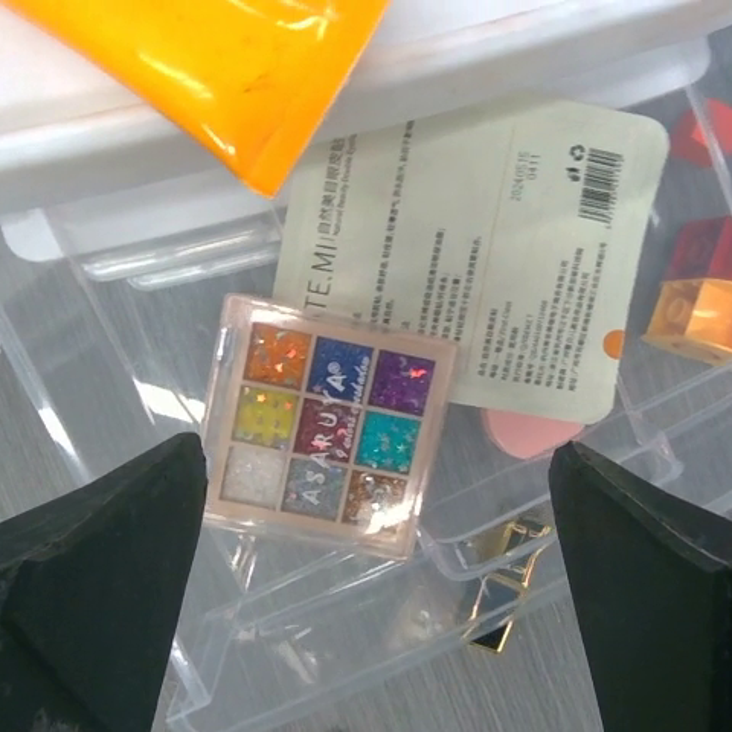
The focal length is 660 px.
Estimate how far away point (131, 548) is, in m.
0.11
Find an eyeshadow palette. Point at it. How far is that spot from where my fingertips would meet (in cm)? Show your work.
Where the fingertips would meet: at (375, 454), depth ≈ 14.9 cm
Eyeshadow palette: at (331, 388), depth ≈ 20.0 cm
Ahead = object depth - fingertip depth = 20.0 - 14.9 = 5.1 cm
Right of the fingertips ≈ -1.4 cm
Down from the fingertips ≈ -1.4 cm
Total distance = √(ahead² + right² + down²) = √(5.1² + (-1.4)² + (-1.4)²) = 5.5 cm
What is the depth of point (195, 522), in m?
0.14
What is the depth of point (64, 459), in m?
0.34
